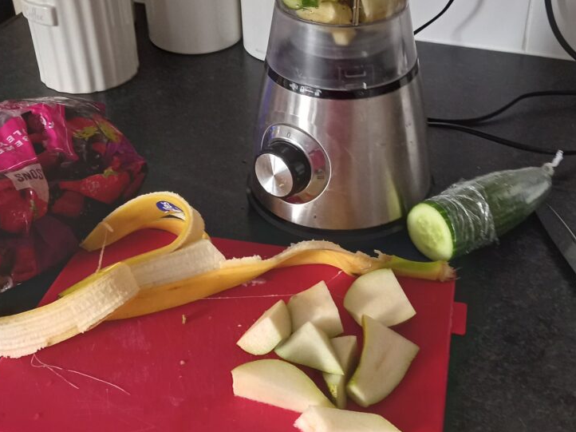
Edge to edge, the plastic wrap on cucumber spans 4.8cm.
